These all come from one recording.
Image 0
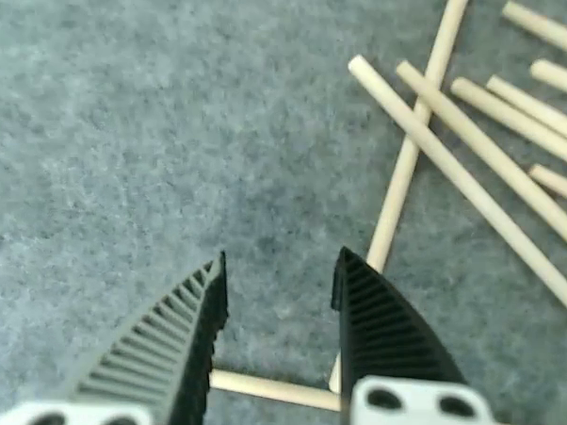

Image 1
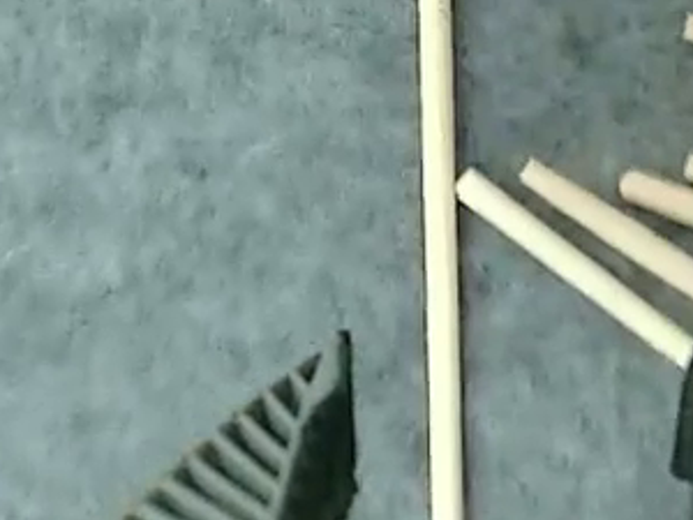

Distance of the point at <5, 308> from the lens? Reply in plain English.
Its depth is about 22 centimetres.
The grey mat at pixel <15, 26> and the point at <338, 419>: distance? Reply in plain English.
That's roughly 13 centimetres.
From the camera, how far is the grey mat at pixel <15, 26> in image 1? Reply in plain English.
About 21 centimetres.
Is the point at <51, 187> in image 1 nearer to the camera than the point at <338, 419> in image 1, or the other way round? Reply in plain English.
The point at <338, 419> in image 1, by the look of it.
